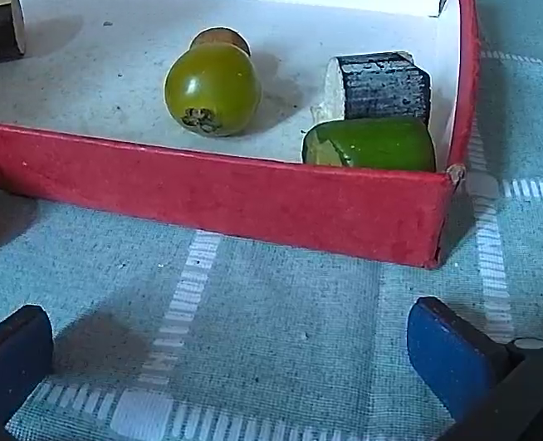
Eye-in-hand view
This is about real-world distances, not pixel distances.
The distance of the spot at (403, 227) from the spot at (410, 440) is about 6 centimeters.
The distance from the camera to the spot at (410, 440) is 14 centimeters.
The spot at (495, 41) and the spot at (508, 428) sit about 27 centimeters from each other.
